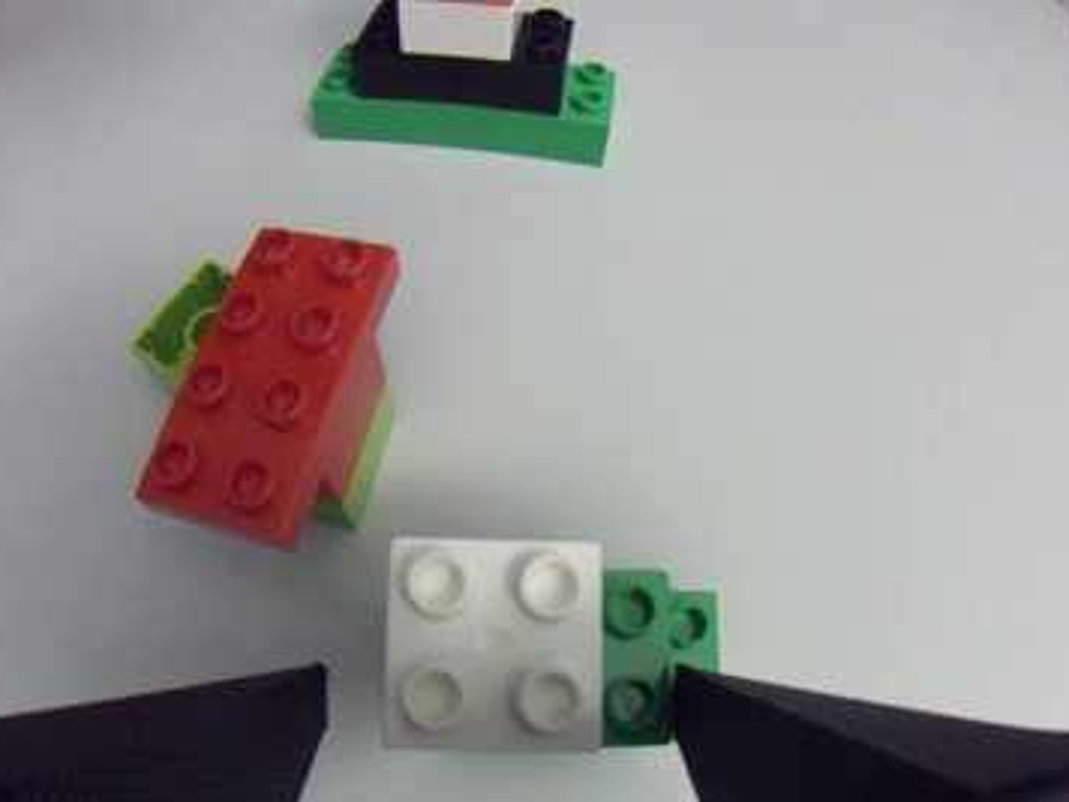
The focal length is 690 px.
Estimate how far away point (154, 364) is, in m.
0.147
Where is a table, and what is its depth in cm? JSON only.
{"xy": [1016, 361], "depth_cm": 18.8}
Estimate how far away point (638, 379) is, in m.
0.177
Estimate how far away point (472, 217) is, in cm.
19.1
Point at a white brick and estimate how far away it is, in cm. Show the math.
Position in the image: (499, 638)
Opposite edges: (385, 645), (602, 645)
Apparent size = 602 - 385 = 217 px
True size ≈ 3.2 cm
Depth = focal length * true size / apparent size = 690 * 3.2 / 217 = 10.2 cm
